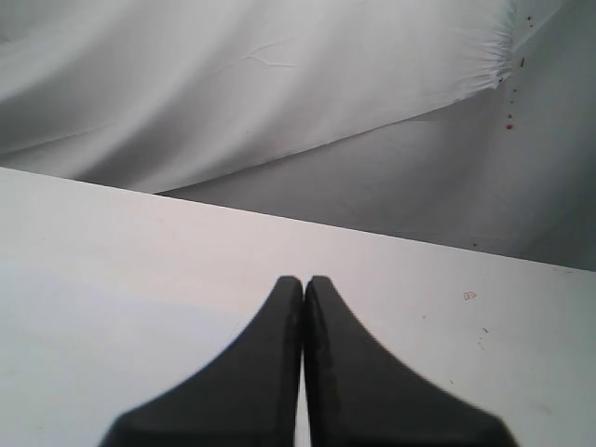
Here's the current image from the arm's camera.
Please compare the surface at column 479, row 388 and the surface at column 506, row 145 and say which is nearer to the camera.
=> The surface at column 479, row 388.
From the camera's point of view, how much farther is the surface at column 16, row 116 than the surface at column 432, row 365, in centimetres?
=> About 71.8 centimetres.
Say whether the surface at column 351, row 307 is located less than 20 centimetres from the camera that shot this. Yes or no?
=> No.
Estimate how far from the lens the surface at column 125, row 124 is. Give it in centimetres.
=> About 106.3 centimetres.
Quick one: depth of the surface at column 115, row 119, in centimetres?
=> About 108.3 centimetres.
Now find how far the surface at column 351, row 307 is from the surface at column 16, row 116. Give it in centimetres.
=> About 104.9 centimetres.
